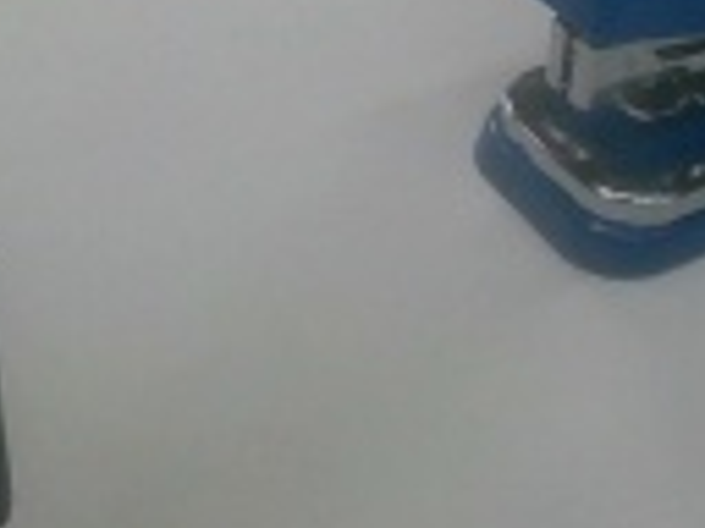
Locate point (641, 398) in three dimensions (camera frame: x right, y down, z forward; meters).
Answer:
(0.053, 0.025, 0.216)

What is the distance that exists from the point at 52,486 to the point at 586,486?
90 millimetres

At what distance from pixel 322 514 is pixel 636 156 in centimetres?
9.9

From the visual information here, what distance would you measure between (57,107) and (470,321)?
0.389ft

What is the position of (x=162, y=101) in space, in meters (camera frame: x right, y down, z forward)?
(-0.045, -0.039, 0.289)

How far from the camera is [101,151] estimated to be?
10.85 inches

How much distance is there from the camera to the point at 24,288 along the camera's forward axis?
0.242 m

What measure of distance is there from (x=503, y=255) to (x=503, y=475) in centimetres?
5.6

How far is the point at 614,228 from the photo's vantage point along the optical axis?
0.777 ft

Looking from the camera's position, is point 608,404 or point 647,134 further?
point 647,134

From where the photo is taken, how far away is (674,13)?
0.738ft

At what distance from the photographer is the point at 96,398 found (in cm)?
22.0

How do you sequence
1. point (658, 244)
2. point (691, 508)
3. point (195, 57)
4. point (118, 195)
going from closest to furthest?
point (691, 508) < point (658, 244) < point (118, 195) < point (195, 57)

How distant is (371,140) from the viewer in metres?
0.276

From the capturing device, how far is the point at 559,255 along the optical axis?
0.245 m

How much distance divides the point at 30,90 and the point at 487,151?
0.113 metres

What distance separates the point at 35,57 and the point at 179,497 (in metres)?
0.145

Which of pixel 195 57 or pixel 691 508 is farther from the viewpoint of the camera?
pixel 195 57

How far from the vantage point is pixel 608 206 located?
23.6 centimetres

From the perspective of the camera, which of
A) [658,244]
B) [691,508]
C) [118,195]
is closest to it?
[691,508]

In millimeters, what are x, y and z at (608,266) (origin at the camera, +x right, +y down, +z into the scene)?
(52, 1, 239)

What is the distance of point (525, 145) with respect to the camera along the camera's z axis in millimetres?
251
